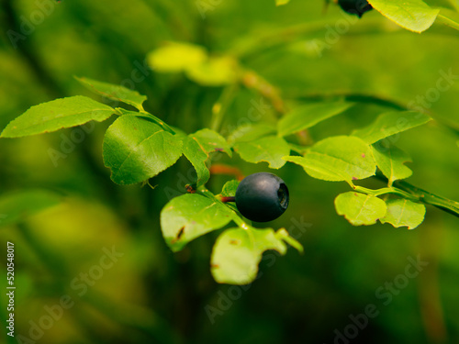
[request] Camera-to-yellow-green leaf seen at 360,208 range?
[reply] About 92 millimeters
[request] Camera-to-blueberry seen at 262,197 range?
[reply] About 94 millimeters
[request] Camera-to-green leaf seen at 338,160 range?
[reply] About 101 millimeters
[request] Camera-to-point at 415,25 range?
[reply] About 94 millimeters
